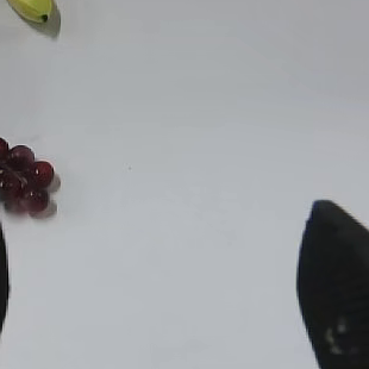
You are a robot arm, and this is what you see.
From this vantage point, how far off is the spot at [122, 250]?
A. 55.8 centimeters B. 35.4 centimeters
B

how far away is the spot at [236, 310] from the camera in this shot
A. 34.1 centimeters B. 18.9 centimeters
A

How far do you reckon the spot at [336, 185] is from the spot at [253, 320]?
A. 7.7 centimeters B. 10.8 centimeters
B

Estimate how far the spot at [268, 237] lies from the spot at [122, 250] in the physical scene.
A. 9.0 centimeters B. 18.0 centimeters C. 4.5 centimeters
A

